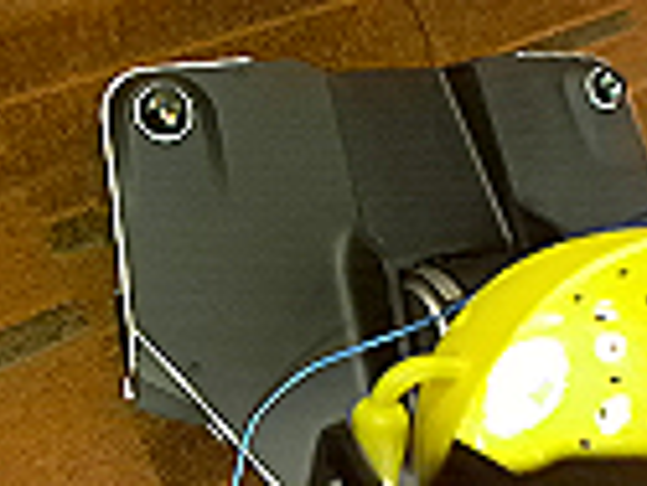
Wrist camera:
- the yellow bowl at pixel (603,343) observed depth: 14.2 cm
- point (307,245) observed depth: 44.0 cm
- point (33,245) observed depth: 64.5 cm
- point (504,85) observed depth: 58.2 cm
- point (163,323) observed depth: 38.5 cm
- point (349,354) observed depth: 39.3 cm
